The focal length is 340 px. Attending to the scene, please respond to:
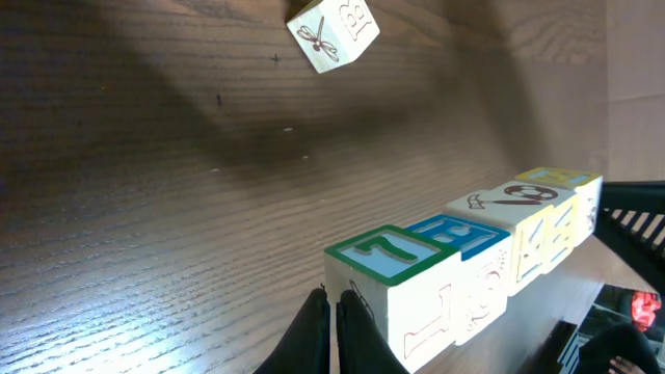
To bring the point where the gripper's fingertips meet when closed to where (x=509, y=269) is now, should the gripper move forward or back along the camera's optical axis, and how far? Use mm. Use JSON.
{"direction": "forward", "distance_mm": 23}

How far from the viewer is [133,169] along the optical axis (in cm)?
12.9

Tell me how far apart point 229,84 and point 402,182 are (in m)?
0.139

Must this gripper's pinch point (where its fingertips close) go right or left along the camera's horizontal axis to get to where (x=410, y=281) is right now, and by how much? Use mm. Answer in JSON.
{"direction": "right", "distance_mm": 21}

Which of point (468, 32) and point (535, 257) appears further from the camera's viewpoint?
point (468, 32)

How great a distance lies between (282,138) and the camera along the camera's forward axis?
0.174 metres

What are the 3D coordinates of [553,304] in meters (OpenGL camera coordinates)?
(0.324, -0.173, -0.496)

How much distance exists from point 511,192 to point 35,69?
18.5cm

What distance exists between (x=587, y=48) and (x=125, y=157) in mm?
735

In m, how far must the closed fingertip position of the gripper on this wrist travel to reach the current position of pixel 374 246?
0.023

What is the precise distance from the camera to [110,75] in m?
0.123

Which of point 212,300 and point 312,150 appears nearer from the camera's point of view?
point 212,300

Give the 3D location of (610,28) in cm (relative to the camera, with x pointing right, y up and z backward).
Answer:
(57.1, 33.1, -69.2)

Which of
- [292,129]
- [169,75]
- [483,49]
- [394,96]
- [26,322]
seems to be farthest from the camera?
[483,49]

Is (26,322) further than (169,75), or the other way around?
(169,75)

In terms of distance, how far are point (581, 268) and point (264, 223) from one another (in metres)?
0.653

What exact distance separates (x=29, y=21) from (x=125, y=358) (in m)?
0.123

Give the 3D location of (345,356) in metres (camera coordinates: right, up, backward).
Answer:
(0.002, -0.032, -0.063)

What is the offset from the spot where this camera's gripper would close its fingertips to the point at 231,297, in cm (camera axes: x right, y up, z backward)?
(-4.8, -1.8, -6.3)

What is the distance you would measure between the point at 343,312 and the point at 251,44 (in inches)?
5.27

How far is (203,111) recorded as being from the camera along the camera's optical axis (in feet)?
0.481

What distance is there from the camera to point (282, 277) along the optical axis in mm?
177

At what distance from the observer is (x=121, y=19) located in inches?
4.91

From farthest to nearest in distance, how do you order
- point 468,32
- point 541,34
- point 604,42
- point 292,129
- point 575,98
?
point 604,42 > point 575,98 > point 541,34 > point 468,32 > point 292,129

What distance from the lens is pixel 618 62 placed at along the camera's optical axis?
2.281ft

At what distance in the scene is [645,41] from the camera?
0.662 metres

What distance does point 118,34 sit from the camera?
12.5 cm
